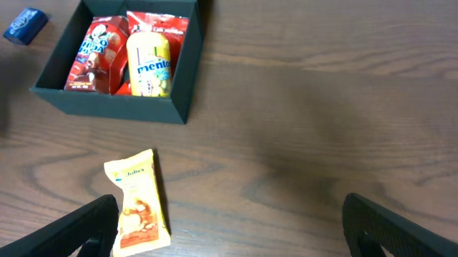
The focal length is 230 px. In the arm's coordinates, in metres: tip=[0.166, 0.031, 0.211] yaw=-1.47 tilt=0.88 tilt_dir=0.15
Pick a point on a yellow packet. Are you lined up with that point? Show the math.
Yellow packet: pixel (144, 235)
Where the gripper would land, going straight down: (238, 230)
Gap right in the image ≈ -0.115 m
Gap up in the image ≈ -0.007 m
Image right, in the arm's axes = (cos(yaw), sin(yaw)) = (cos(-1.47), sin(-1.47)) = (0.101, -0.995)
Image up, in the arm's axes = (-sin(yaw), cos(yaw)) = (0.995, 0.101)
Move = gap right * image right + gap up * image up = -0.115 * (0.101, -0.995) + (-0.007) * (0.995, 0.101) = (-0.019, 0.114) m
New position = tip + move = (0.166, 0.031) + (-0.019, 0.114) = (0.147, 0.145) m
Length of the move = sqrt((-0.019)^2 + 0.114^2) = 0.116 m
Lined up (within 0.02 m)? 0.116 >= 0.02, so no
